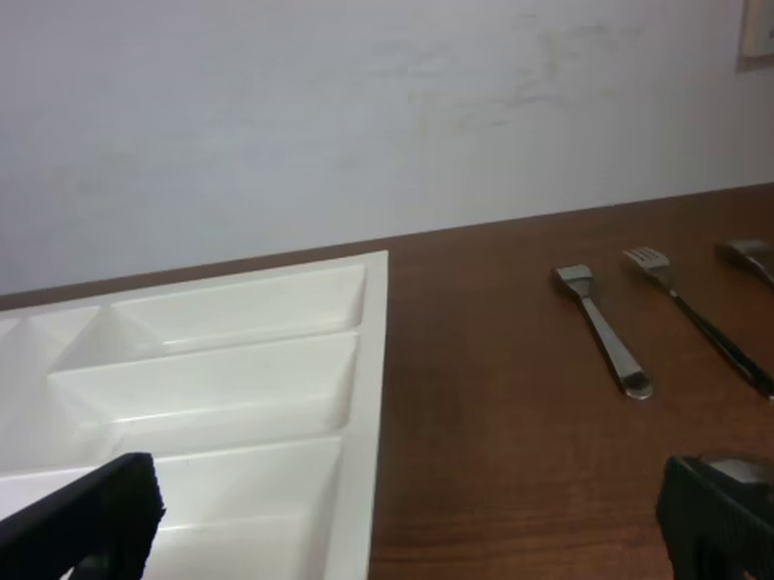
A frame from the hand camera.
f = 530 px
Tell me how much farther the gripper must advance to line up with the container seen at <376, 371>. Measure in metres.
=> 0.171
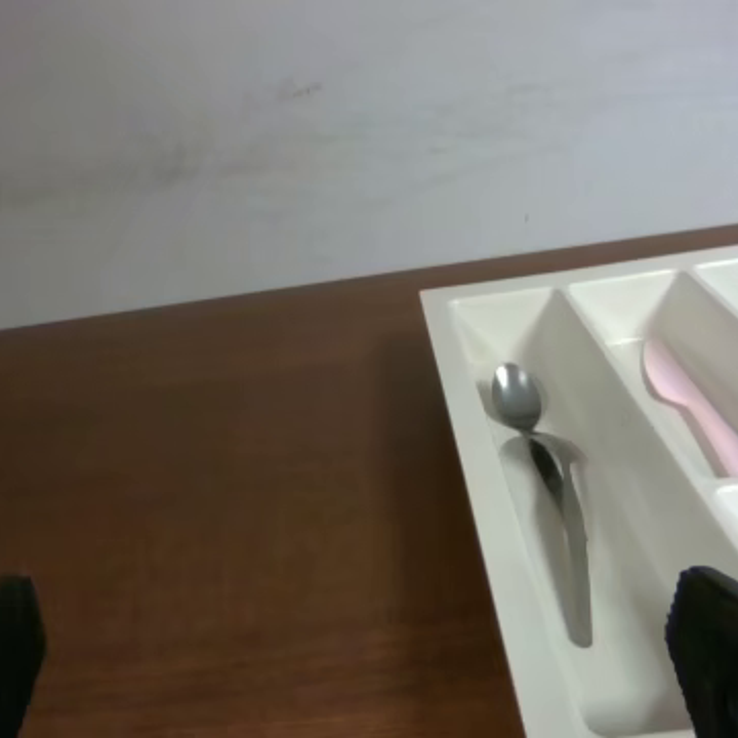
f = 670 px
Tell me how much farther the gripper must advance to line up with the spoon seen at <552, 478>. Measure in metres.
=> 0.219
